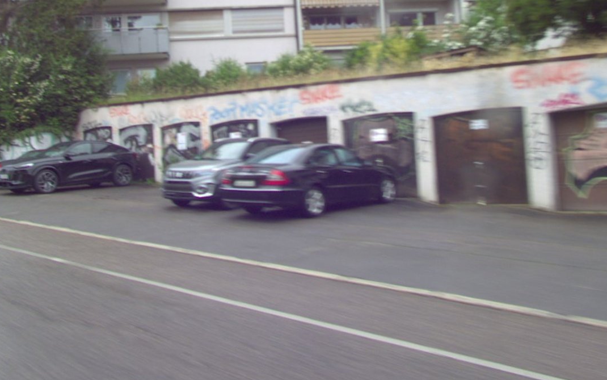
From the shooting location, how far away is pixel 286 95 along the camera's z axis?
1635 centimetres

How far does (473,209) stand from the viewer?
1332 cm

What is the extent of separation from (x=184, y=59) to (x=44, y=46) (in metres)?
8.07

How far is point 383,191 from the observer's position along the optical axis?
1323 centimetres

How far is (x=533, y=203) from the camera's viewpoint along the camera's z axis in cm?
1263

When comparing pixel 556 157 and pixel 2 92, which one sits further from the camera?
pixel 2 92

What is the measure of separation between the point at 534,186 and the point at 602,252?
4.50 metres

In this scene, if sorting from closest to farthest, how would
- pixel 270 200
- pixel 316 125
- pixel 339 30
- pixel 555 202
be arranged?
pixel 270 200, pixel 555 202, pixel 316 125, pixel 339 30

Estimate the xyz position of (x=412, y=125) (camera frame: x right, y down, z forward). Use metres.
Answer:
(2.67, -1.56, 14.19)

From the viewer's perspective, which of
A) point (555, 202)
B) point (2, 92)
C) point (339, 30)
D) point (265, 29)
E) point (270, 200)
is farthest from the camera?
point (339, 30)

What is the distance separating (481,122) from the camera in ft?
43.3

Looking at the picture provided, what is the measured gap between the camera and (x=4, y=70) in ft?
75.5

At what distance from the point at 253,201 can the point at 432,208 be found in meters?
5.07

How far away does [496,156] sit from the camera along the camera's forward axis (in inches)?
513

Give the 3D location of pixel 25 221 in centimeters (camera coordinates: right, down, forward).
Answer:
(-622, 69, 1232)

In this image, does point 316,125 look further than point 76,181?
No

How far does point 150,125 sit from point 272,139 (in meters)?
5.76

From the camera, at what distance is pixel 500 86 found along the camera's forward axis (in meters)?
12.8

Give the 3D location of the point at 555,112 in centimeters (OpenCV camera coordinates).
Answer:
(522, -158, 1220)

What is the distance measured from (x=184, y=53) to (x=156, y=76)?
188 cm

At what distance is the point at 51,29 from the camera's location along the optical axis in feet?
71.9

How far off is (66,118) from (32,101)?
1.46 metres

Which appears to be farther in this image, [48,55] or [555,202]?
[48,55]
